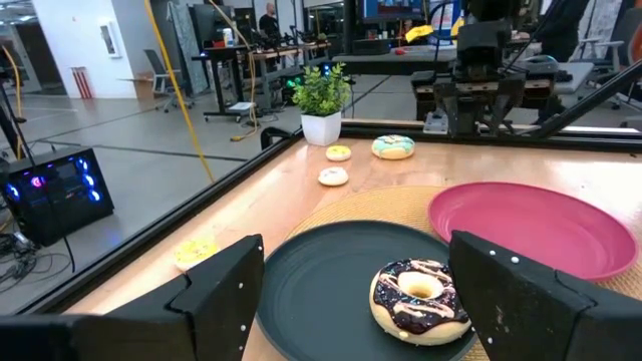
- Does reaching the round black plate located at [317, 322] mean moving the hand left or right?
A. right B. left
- B.
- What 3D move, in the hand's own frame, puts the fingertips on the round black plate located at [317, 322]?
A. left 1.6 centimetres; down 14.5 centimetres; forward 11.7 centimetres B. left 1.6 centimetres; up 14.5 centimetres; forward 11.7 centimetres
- A.
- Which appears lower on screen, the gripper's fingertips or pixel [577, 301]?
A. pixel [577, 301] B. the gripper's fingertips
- A.
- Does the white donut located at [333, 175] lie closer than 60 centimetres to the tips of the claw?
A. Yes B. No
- A.
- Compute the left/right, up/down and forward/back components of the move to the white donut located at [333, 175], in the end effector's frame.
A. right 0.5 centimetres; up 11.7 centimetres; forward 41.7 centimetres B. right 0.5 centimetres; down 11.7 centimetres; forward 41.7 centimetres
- B.
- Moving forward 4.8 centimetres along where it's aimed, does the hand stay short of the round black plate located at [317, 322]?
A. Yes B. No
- A.
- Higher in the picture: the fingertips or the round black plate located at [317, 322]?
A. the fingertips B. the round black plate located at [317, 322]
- A.
